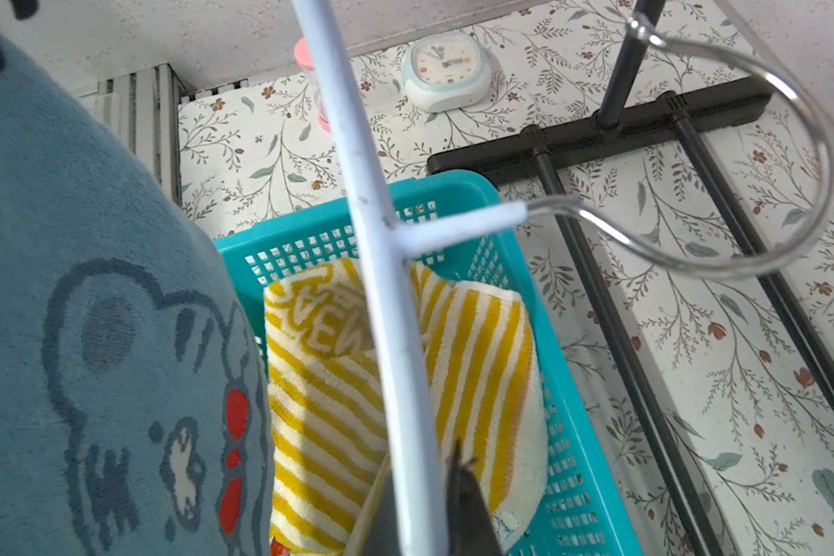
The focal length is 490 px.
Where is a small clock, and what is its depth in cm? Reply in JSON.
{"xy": [447, 71], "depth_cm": 58.1}
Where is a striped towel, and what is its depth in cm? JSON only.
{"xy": [475, 332], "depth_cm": 32.9}
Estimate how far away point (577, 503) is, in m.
0.325
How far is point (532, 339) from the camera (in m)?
0.349
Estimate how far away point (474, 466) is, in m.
0.331
